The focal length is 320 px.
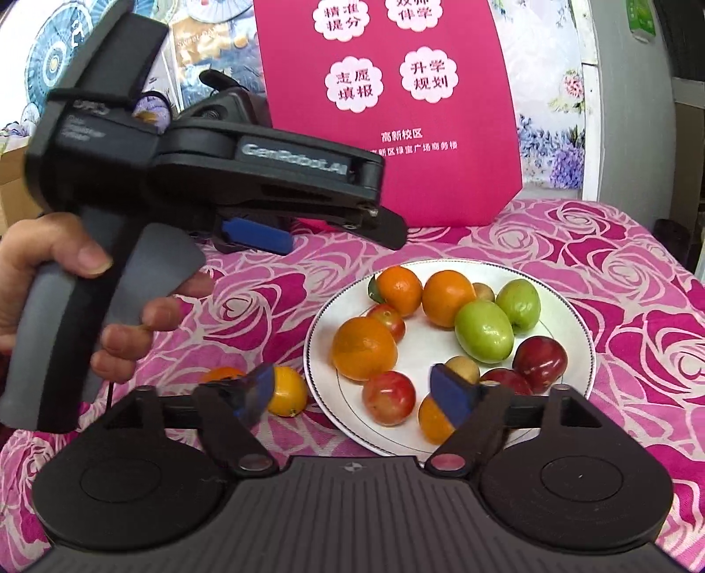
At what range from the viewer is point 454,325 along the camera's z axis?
0.779 ft

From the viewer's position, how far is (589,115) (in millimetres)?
389

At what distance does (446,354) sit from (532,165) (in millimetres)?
399

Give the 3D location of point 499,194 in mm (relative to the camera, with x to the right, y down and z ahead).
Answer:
(174, -109, 355)

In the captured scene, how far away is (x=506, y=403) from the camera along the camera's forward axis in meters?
0.078

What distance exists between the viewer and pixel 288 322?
292mm

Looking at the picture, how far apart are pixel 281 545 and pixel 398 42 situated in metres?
0.427

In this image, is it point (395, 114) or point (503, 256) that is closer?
point (503, 256)

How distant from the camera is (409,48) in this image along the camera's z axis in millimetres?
309

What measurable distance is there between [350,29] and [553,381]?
1.343ft

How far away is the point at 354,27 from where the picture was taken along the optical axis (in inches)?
11.96

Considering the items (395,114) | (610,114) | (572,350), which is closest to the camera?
(572,350)

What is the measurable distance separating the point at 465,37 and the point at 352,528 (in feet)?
1.425

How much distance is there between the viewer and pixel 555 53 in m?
0.345

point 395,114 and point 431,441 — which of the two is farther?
point 395,114

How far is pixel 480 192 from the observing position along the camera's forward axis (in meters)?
0.360

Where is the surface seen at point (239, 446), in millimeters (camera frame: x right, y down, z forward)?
(-24, 34, 61)

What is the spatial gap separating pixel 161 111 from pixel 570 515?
0.667 m

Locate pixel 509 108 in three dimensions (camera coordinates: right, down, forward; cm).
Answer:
(18.1, -20.7, 31.2)

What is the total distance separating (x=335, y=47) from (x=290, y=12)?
0.082 m

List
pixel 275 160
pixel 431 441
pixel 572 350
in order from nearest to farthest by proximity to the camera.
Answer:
pixel 275 160 → pixel 431 441 → pixel 572 350

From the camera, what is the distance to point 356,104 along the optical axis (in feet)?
1.135

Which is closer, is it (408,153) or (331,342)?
(331,342)
